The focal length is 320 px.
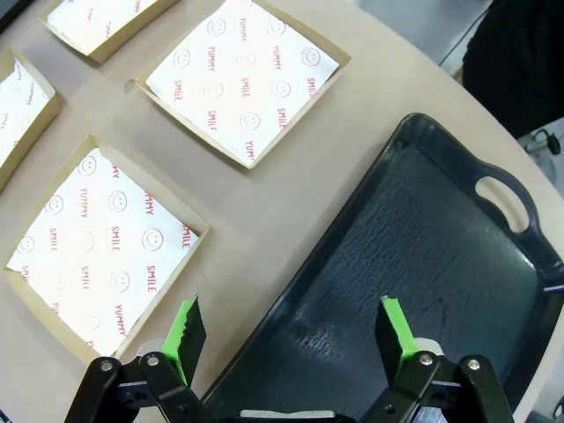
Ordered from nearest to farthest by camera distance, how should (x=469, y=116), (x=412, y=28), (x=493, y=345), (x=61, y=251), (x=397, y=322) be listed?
(x=397, y=322)
(x=61, y=251)
(x=493, y=345)
(x=469, y=116)
(x=412, y=28)

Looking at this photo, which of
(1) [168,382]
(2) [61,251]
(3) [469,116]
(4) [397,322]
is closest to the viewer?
(1) [168,382]

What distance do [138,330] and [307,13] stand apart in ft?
1.135

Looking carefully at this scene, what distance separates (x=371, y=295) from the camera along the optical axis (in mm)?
252

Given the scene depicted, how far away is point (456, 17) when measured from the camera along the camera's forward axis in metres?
1.049

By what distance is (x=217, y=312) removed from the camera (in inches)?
9.32

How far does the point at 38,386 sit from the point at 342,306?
0.290 metres

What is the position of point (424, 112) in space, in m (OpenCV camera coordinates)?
(0.141, -0.109, 0.294)

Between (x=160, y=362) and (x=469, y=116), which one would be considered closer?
(x=160, y=362)

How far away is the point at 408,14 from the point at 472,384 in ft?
4.425

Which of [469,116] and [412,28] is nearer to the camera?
[469,116]

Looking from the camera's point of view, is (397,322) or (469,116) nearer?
(397,322)

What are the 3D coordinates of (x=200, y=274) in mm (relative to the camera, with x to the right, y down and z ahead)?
(-67, 43, 240)

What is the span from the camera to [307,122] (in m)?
0.272

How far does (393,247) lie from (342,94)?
0.484 ft

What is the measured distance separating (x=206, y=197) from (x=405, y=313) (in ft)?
0.634

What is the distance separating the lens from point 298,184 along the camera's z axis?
0.857ft

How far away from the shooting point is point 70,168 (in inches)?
8.59

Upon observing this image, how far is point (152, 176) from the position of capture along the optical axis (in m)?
0.223

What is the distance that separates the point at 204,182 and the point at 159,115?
76 mm

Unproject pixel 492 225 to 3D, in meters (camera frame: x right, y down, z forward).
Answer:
(0.213, 0.006, 0.283)

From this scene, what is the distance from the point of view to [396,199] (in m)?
0.271

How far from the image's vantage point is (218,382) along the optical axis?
0.668ft
